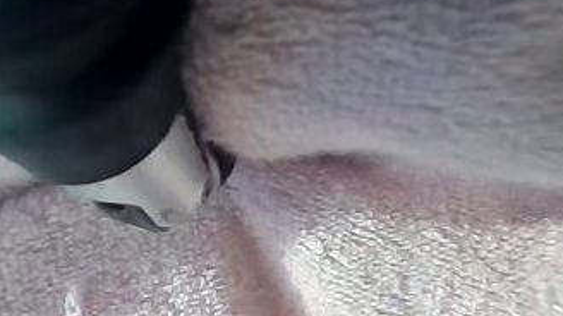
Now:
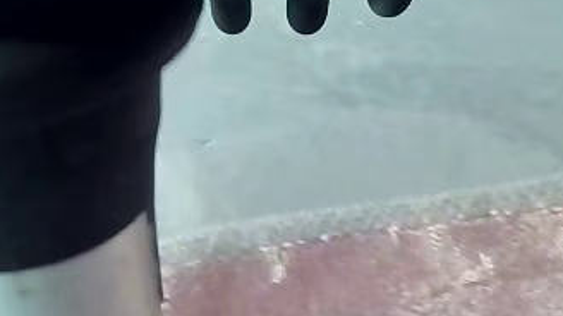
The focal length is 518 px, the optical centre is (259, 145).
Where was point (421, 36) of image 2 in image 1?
out of view
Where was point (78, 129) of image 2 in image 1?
on the gripper
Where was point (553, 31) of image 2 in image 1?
out of view
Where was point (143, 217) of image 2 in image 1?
on the gripper
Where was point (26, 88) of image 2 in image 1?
on the gripper
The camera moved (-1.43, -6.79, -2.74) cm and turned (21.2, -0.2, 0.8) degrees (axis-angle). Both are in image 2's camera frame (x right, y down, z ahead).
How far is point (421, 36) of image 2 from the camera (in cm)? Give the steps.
Same point in image 1: out of view, so can't triangulate
Estimated depth: about 24.6 cm
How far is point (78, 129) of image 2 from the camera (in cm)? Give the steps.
Same point in image 1: it moves with the camera, so can't triangulate
Estimated depth: about 5.9 cm
